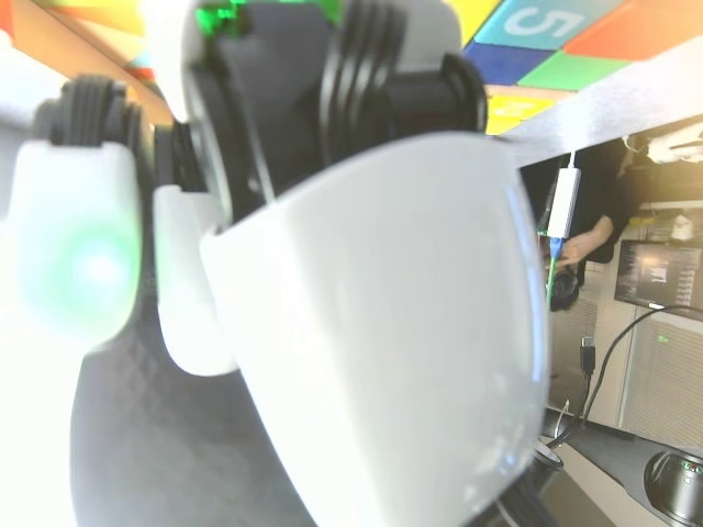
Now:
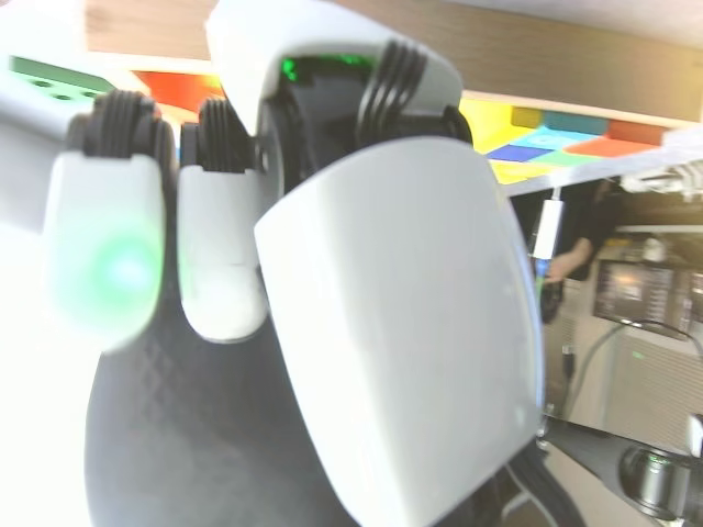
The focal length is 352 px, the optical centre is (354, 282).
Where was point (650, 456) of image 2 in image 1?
[682, 462]
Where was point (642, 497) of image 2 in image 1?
[672, 510]
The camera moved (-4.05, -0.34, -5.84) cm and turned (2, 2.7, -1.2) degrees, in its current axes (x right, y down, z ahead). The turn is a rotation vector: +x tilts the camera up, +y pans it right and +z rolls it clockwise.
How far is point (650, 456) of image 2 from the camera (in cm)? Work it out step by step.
In image 1: (682, 462)
Lens distortion: too large to triangulate
Depth ≈ 43.7 cm
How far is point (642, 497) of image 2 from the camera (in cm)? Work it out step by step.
In image 1: (672, 510)
Lens distortion: too large to triangulate
Depth ≈ 43.0 cm
